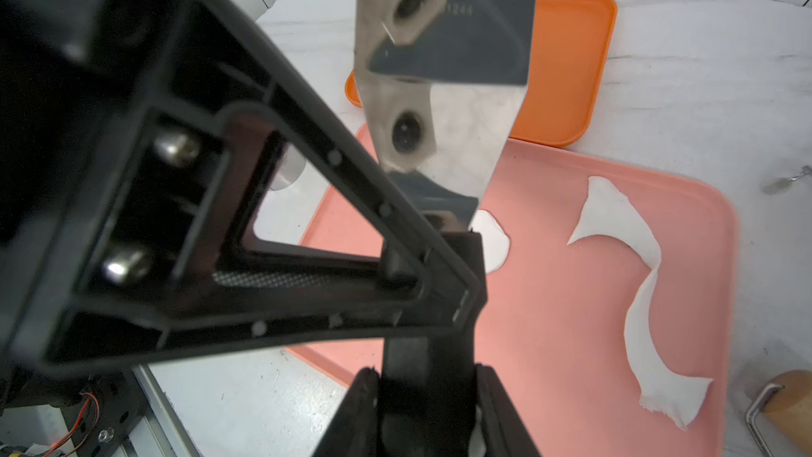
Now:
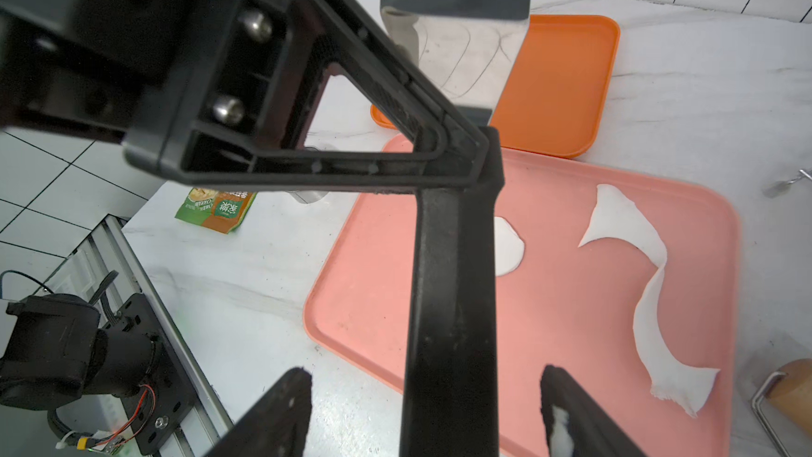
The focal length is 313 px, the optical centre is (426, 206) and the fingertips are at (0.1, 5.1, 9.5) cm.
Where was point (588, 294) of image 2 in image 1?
[577, 297]
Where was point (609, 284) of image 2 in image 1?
[600, 286]
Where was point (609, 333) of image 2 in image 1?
[598, 339]
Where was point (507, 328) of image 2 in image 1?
[490, 333]
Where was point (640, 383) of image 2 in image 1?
[629, 394]
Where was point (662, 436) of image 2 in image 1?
[650, 451]
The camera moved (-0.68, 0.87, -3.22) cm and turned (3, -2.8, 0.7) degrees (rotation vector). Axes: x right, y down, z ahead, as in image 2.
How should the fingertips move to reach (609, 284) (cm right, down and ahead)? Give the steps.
Match in image 1: (600, 286)
Lens distortion: small
With the camera's turn undone = (600, 286) rotated by (-3, 2.8, -0.7) degrees = (625, 304)
Disparity in y = 304 − 284 = 20 px
Pixels from centre = 304 − 206 = 98 px
Depth = (focal length × move down − pixels from centre × move ahead) / disparity = (313 × 0.87 − 98 × (-3.22)) / 20 = (272.31 − (-315.56)) / 20 = 587.87 / 20 = 29.4 cm
Right of the camera ≈ 17.3 cm
Down from the camera ≈ 6.9 cm
Offset = (right, down, depth) − fingertips = (17.3, 6.9, 29.4) − (0.1, 5.1, 9.5) = (17.2, 1.8, 19.9) cm
Between the fingers? no
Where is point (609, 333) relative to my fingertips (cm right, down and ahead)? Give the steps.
Match in image 1: (598, 339)
Lens distortion: small
With the camera's turn undone = (598, 339) rotated by (-3, 2.8, -0.7) degrees = (625, 361)
Disparity in y = 361 − 333 = 28 px
Pixels from centre = 361 − 206 = 155 px
Depth = (focal length × move down − pixels from centre × move ahead) / disparity = (313 × 0.87 − 155 × (-3.22)) / 28 = (272.31 − (-499.1)) / 28 = 771.41 / 28 = 27.6 cm
Right of the camera ≈ 16.2 cm
Down from the camera ≈ 10.5 cm
Offset = (right, down, depth) − fingertips = (16.2, 10.5, 27.6) − (0.1, 5.1, 9.5) = (16.1, 5.4, 18.1) cm
Between the fingers? no
